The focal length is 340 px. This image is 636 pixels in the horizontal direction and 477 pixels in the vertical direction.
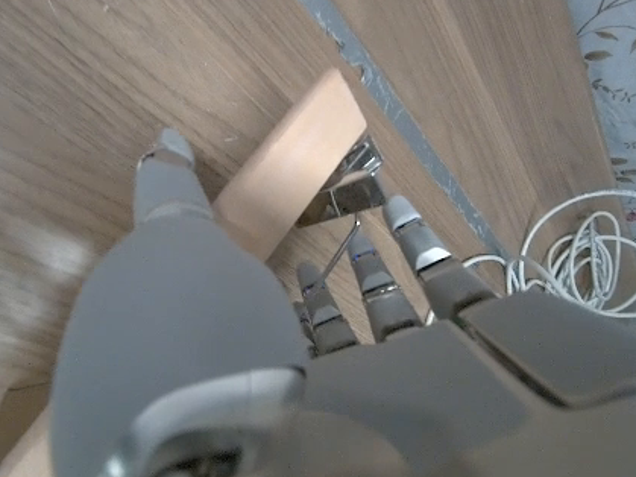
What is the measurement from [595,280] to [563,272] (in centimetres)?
7.7

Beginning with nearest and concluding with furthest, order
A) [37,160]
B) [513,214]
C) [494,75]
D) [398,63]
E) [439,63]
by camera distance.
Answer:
[37,160] < [398,63] < [439,63] < [494,75] < [513,214]

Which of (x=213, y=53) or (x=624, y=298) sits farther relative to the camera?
(x=624, y=298)

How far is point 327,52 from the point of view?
24.2 cm

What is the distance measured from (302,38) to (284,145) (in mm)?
126

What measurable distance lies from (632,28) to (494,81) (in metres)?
0.219

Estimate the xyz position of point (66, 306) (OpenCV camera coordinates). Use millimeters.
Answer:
(-129, 32, 154)

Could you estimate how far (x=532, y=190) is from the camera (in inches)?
18.02

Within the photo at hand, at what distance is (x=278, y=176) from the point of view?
13.5 centimetres

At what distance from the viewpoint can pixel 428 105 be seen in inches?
12.42

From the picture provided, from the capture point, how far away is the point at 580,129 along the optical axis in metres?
0.520

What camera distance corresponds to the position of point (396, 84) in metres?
0.288

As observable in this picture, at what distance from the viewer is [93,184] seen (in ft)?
0.519

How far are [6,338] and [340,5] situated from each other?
0.270 meters

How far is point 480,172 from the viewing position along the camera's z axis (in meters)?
0.381

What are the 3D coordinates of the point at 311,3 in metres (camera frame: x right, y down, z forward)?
(-0.006, -0.139, 0.229)

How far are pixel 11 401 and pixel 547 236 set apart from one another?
584mm

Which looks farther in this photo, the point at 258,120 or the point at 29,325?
the point at 258,120

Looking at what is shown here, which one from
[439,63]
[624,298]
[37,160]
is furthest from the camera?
[624,298]

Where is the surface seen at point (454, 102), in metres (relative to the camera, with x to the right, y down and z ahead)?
(0.121, -0.113, 0.338)

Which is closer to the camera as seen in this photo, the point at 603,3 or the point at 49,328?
the point at 49,328

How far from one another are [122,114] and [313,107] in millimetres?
101

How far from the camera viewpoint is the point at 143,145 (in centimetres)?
17.2
